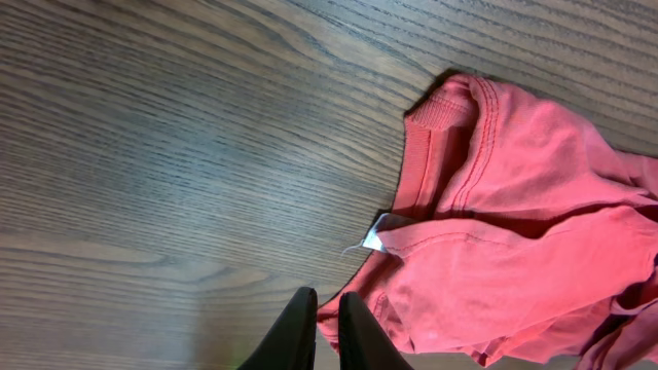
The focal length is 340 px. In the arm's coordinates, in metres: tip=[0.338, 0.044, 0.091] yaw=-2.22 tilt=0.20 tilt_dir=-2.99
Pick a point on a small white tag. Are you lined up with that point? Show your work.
Small white tag: at (392, 221)
Spot straight below the gripper: (302, 145)
Error right in the picture ≈ 0.054 m
Error up in the picture ≈ -0.054 m
Picture right, in the arm's axes = (cos(yaw), sin(yaw)) = (cos(-2.22), sin(-2.22)) = (-0.605, -0.797)
Picture up, in the arm's axes = (-sin(yaw), cos(yaw)) = (0.797, -0.605)
Move = error right × picture right + error up × picture up = 0.054 × (-0.605, -0.797) + (-0.054) × (0.797, -0.605) = (-0.076, -0.010) m
New position = tip + move = (0.338, 0.044) + (-0.076, -0.010) = (0.262, 0.034) m
Length of the move = √((-0.076)² + (-0.010)²) = 0.077 m
Lined up (within 0.02 m)? 0.077 ≥ 0.02, so no
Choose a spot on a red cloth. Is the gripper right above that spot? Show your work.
Red cloth: at (499, 279)
Spot straight below the gripper: (302, 145)
Error right in the picture ≈ 0.140 m
Error up in the picture ≈ -0.112 m
Picture right, in the arm's axes = (cos(yaw), sin(yaw)) = (cos(-2.22), sin(-2.22)) = (-0.605, -0.797)
Picture up, in the arm's axes = (-sin(yaw), cos(yaw)) = (0.797, -0.605)
Move = error right × picture right + error up × picture up = 0.140 × (-0.605, -0.797) + (-0.112) × (0.797, -0.605) = (-0.174, -0.044) m
New position = tip + move = (0.338, 0.044) + (-0.174, -0.044) = (0.164, 0.000) m
Length of the move = √((-0.174)² + (-0.044)²) = 0.179 m
Lined up (within 0.02 m)? 0.179 ≥ 0.02, so no
